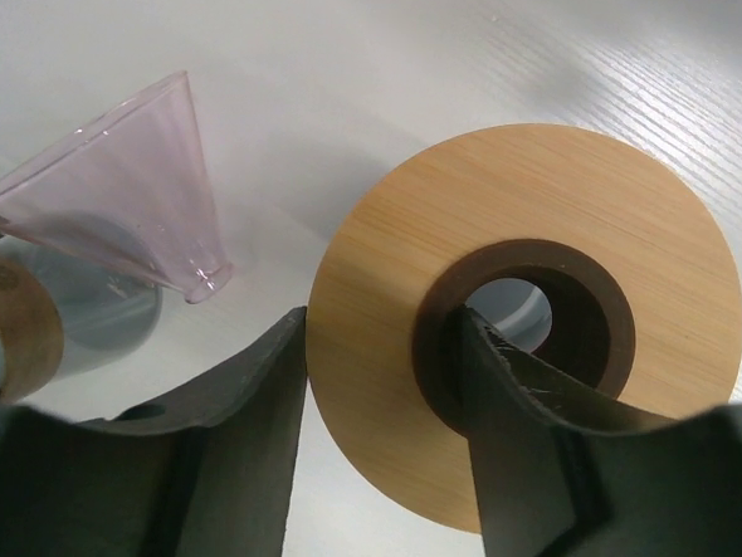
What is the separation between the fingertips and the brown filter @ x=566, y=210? About 0.061 meters
